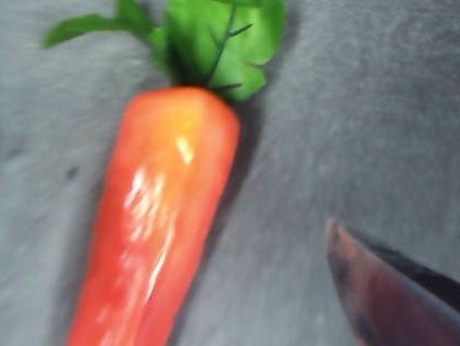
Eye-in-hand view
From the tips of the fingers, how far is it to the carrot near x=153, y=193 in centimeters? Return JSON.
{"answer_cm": 1.9}
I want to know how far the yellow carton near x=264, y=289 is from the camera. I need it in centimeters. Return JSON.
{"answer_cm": null}
